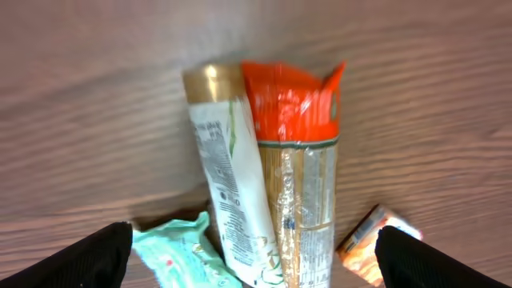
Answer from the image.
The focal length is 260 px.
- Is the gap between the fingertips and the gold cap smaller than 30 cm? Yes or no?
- Yes
